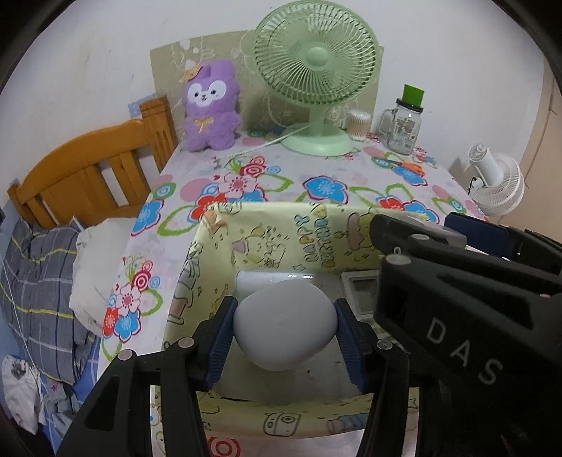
**Question:** Find the distance between the point at (x=208, y=378) and the camera. (Unit: metres)
**Answer:** 0.064 metres

**Question:** Is the point at (x=203, y=421) less than 0.04 metres away from where the picture was taken?
**Answer:** no

**Question:** I'm wondering how far the point at (x=263, y=325) is from the point at (x=307, y=255). (Unit: metres)
**Answer:** 0.109 metres

**Question:** What margin of depth does the point at (x=263, y=325) have over the point at (x=407, y=308)? (Unit: metres)
**Answer:** 0.054 metres

**Question:** I need to know which is nearer the camera, the point at (x=228, y=266) or the point at (x=280, y=307).
**Answer:** the point at (x=280, y=307)

